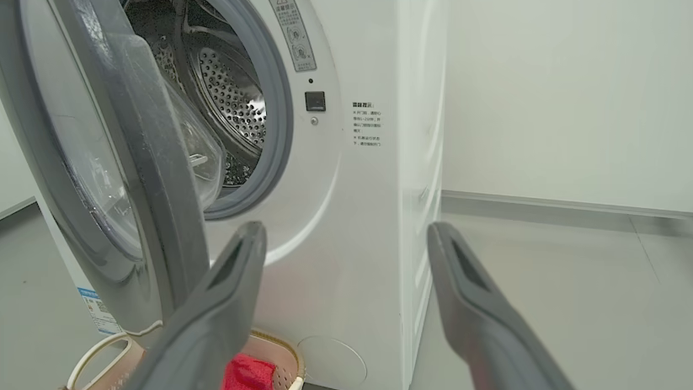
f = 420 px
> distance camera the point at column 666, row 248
about 92.5 cm
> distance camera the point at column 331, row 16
about 39.4 cm
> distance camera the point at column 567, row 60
about 89.3 cm
